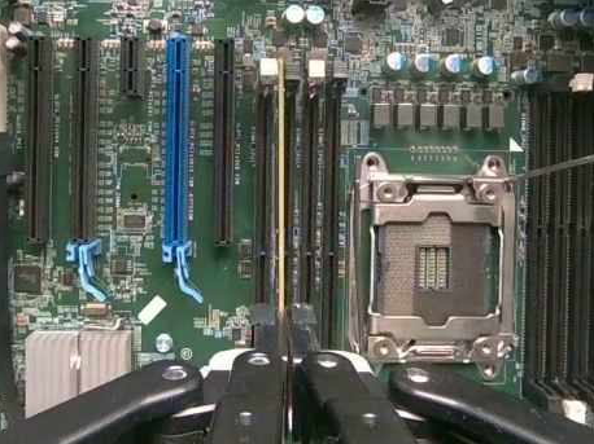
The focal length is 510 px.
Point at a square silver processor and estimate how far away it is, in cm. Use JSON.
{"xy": [442, 272], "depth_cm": 23.1}
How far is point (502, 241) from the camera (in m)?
0.23
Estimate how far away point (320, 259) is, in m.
0.23
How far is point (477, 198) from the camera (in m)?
0.23
